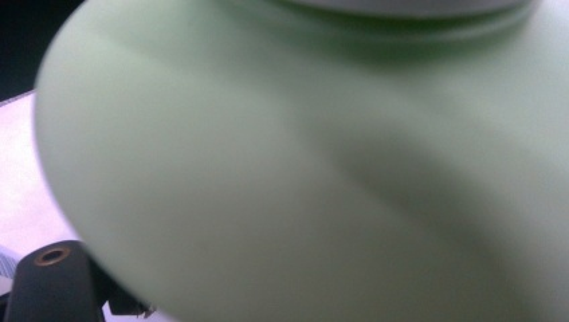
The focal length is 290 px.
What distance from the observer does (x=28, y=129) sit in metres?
0.308

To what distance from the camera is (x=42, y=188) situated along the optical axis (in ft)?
0.882

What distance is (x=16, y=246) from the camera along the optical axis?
23.6cm

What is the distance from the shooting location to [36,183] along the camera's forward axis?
27.1cm

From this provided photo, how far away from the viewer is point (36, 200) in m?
0.261

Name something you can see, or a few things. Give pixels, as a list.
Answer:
- green bottle (322, 175)
